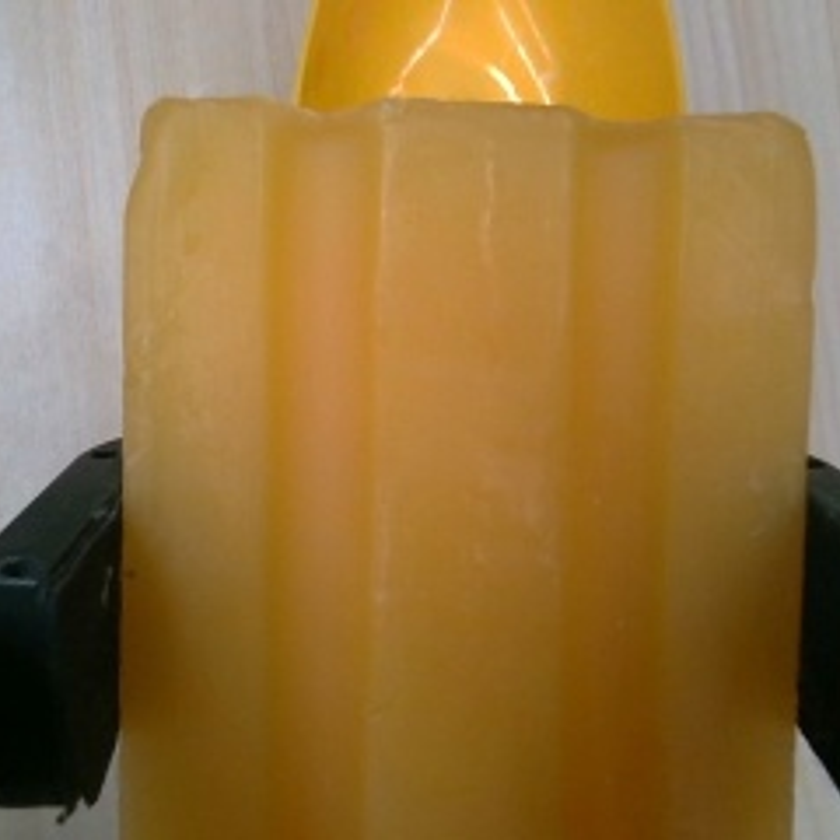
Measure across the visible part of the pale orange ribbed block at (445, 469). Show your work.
Actual span ≈ 6.7 cm
Opposite edges: (124, 469), (803, 469)
Span in pixels = 803 - 124 = 679 px
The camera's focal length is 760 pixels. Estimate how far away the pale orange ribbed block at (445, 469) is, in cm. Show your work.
Depth = focal length × actual span / span in pixels = 760 × 6.7 / 679 = 7.5 cm
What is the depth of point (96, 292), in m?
0.19
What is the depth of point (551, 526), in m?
0.07
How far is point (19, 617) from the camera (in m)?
0.06
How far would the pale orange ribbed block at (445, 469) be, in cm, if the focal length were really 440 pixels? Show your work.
Depth = focal length × actual span / span in pixels = 440 × 6.7 / 679 = 4.3 cm
